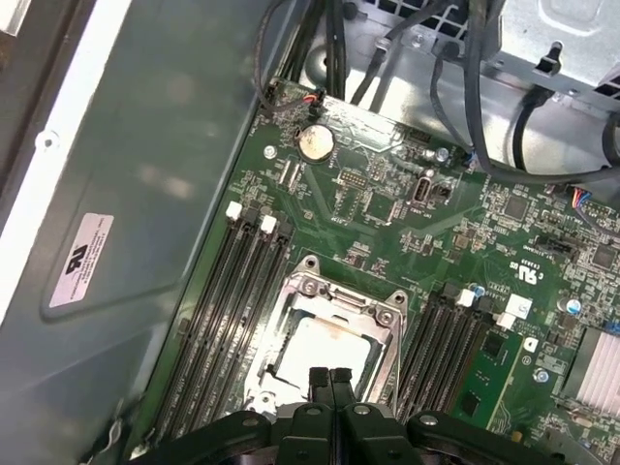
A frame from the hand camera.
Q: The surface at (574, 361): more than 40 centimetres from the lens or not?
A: nope
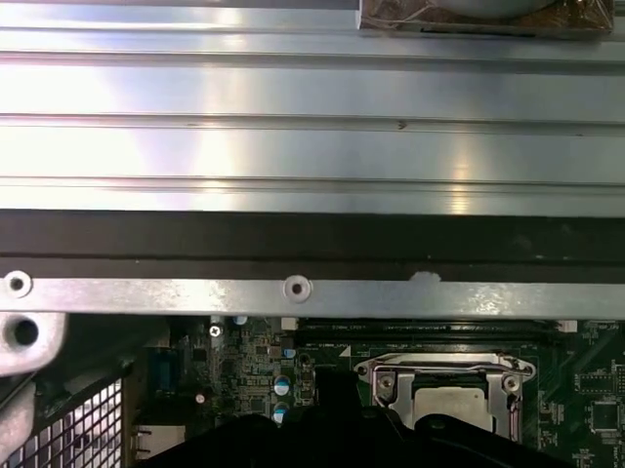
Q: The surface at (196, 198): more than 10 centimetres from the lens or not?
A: yep
